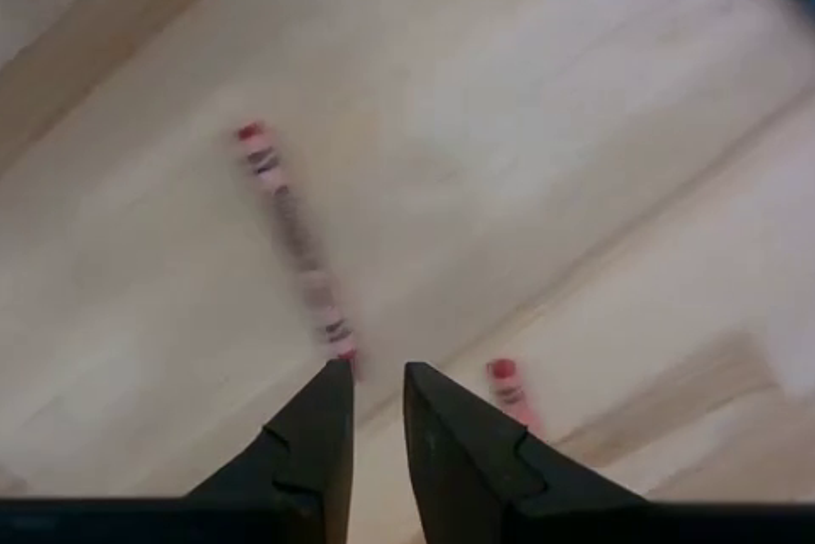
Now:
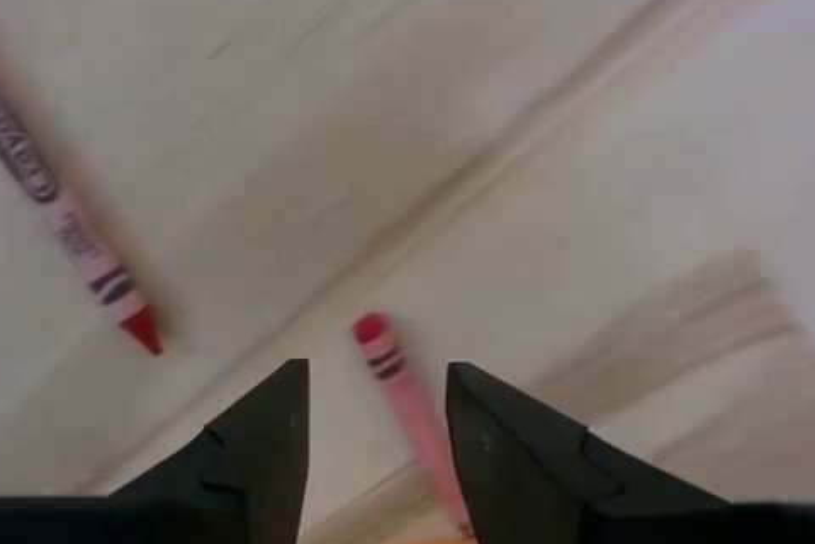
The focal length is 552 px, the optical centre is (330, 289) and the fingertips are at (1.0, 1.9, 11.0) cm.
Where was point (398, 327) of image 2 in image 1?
[519, 370]
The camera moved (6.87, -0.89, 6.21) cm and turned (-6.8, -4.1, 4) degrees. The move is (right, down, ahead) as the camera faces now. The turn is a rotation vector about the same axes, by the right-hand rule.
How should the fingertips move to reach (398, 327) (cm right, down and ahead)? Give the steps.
In image 1: (519, 370)
Lens distortion: small
Without the rotation = (519, 370) rotated by (6.8, 4.1, -4) degrees = (565, 290)
Disparity in x = 565 − 398 = 167 px
Pixels from centre = 565 − 330 = 235 px
Depth = (focal length × move right − pixels from centre × move ahead) / disparity = (552 × 6.87 − 235 × 6.21) / 167 = (3792.24 − 1459.35) / 167 = 2332.89 / 167 = 14.0 cm
Right of the camera = (x − centre x) × depth / focal length = (398 − 330) × 14.0 / 552 = 1.7 cm
Down from the camera = (y − centre y) × depth / focal length = (327 − 289) × 14.0 / 552 = 1.0 cm
From the fingertips = (right, down, depth) − fingertips = (1.7, 1.0, 14.0) − (1.0, 1.9, 11.0) = (0.7, -0.9, 3.0) cm
Would closing now pinch that exact spot? no
